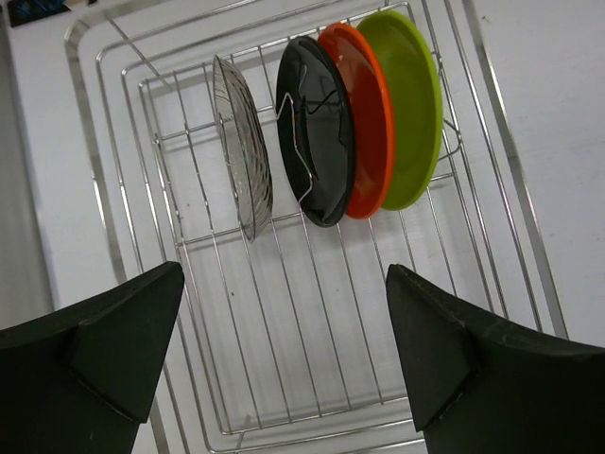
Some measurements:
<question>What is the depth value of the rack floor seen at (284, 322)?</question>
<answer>381 mm</answer>
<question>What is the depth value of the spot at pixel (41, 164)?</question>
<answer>413 mm</answer>
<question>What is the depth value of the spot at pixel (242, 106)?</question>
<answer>254 mm</answer>
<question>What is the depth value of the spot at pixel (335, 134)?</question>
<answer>252 mm</answer>
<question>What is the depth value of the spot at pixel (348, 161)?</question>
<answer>244 mm</answer>
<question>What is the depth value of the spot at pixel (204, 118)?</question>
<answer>393 mm</answer>
